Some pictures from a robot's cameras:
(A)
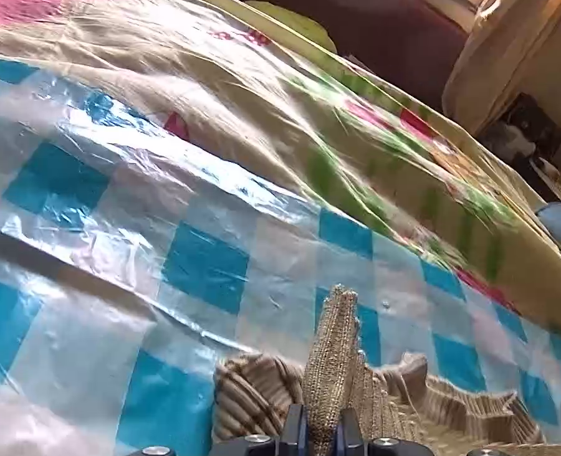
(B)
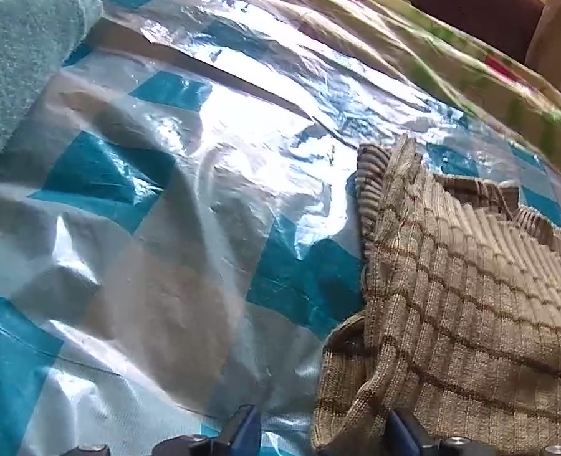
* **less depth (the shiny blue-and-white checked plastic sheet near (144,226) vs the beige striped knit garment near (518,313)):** The shiny blue-and-white checked plastic sheet.
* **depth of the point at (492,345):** 20.0 centimeters.
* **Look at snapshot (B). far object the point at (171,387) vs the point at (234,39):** The point at (234,39).
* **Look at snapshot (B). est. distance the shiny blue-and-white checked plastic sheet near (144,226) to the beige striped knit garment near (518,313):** 19.3 centimeters.
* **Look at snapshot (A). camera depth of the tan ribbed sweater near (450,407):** 29.0 centimeters.
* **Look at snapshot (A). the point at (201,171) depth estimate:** 36.4 centimeters.
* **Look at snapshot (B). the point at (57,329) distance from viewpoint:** 14.4 centimeters.
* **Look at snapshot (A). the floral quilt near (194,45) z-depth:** 55.3 centimeters.
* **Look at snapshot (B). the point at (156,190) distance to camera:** 20.5 centimeters.
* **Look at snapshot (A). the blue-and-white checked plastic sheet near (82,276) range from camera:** 23.2 centimeters.
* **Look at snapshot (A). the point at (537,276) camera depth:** 53.3 centimeters.
